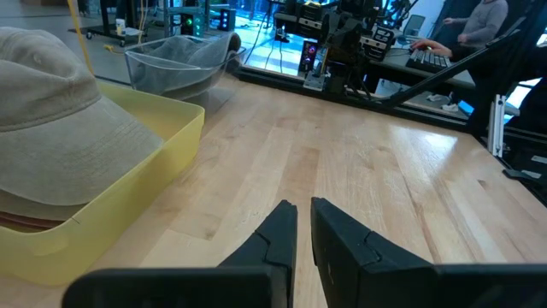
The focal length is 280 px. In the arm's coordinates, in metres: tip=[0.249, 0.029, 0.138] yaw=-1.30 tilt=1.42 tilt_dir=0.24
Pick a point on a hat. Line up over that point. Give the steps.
Hat: pixel (74, 141)
Spot straight below the gripper: below the picture
Error right in the picture ≈ -0.173 m
Error up in the picture ≈ 0.121 m
Picture right, in the arm's axes = (cos(yaw), sin(yaw)) = (cos(-1.30), sin(-1.30)) = (0.267, -0.964)
Picture up, in the arm's axes = (-sin(yaw), cos(yaw)) = (0.964, 0.267)
Move = error right × picture right + error up × picture up = -0.173 × (0.267, -0.964) + 0.121 × (0.964, 0.267) = (0.070, 0.199) m
Target = tip + move = (0.249, 0.029) + (0.070, 0.199) = (0.319, 0.228) m
Distance to move = √(0.070² + 0.199²) = 0.211 m
Lined up before the move (within 0.02 m)? 0.211 ≥ 0.02, so no
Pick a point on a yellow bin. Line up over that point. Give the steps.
Yellow bin: pixel (49, 256)
Spot straight below the gripper: below the picture
Error right in the picture ≈ -0.148 m
Error up in the picture ≈ 0.043 m
Picture right, in the arm's axes = (cos(yaw), sin(yaw)) = (cos(-1.30), sin(-1.30)) = (0.267, -0.964)
Picture up, in the arm's axes = (-sin(yaw), cos(yaw)) = (0.964, 0.267)
Move = error right × picture right + error up × picture up = -0.148 × (0.267, -0.964) + 0.043 × (0.964, 0.267) = (0.002, 0.154) m
Target = tip + move = (0.249, 0.029) + (0.002, 0.154) = (0.251, 0.183) m
Distance to move = √(0.002² + 0.154²) = 0.154 m
Lined up before the move (within 0.02 m)? 0.154 ≥ 0.02, so no
